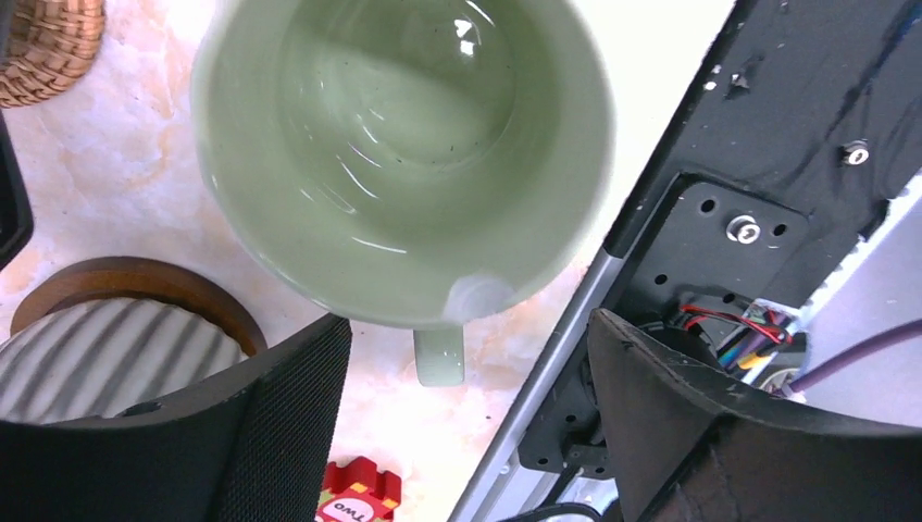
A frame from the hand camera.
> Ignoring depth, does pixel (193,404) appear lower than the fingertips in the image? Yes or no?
Yes
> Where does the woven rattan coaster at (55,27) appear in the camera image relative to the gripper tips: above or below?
Above
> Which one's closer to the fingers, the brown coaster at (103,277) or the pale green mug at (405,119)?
The pale green mug
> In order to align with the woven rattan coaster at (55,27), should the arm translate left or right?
Left
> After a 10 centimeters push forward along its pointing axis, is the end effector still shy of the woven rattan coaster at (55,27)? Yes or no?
No
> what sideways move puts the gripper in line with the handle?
0.9 centimeters left
